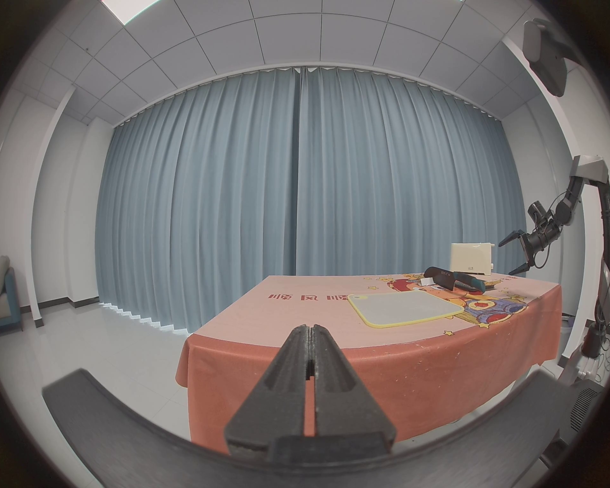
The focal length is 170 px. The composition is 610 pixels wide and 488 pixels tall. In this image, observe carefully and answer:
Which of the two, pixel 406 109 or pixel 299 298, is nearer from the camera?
pixel 299 298

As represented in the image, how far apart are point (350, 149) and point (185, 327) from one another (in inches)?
89.37

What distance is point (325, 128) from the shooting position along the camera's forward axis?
1246 mm

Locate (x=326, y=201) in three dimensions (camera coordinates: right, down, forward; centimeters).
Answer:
(16.4, -32.5, 125.0)

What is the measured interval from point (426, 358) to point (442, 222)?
1.55 metres

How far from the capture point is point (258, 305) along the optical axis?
391 mm

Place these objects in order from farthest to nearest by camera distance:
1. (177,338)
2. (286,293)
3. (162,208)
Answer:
(162,208) → (177,338) → (286,293)

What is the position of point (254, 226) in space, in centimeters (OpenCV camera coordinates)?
(-40.2, -14.2, 127.9)

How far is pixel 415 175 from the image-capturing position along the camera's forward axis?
123.4 centimetres

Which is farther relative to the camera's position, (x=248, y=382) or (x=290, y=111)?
(x=290, y=111)

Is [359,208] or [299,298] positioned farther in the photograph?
[359,208]

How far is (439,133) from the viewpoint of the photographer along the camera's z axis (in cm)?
122.4

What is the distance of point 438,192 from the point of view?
1.24 metres

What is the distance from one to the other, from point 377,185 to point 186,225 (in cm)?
170.5

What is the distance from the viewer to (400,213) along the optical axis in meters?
1.25

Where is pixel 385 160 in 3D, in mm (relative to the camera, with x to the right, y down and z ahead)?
(697, -727, 1254)

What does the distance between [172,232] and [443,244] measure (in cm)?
252.4

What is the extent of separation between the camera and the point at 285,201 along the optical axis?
48.77 inches

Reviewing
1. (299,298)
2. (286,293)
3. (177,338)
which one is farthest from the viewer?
(177,338)

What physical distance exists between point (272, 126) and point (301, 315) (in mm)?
1545

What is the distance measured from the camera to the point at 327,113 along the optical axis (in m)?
1.25

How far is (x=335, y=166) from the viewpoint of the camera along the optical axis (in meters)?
1.26

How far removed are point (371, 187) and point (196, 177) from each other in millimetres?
1542
